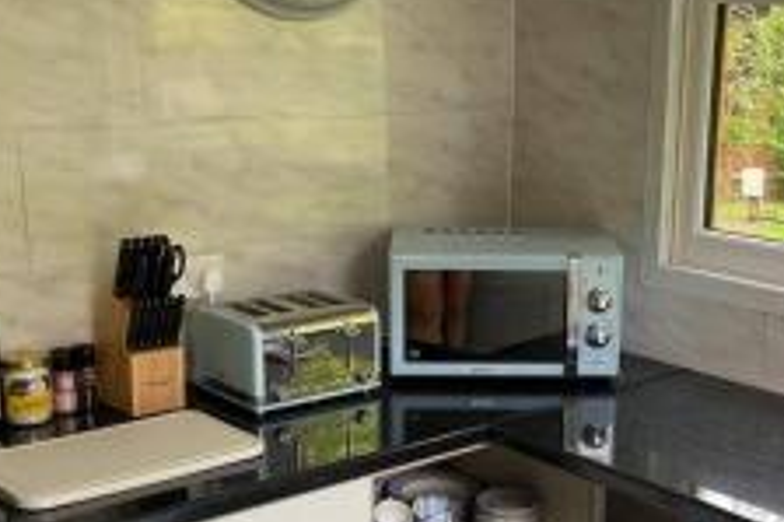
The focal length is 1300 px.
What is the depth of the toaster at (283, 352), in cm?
236.9
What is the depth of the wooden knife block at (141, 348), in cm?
229.1
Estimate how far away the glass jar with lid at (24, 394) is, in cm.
218.4
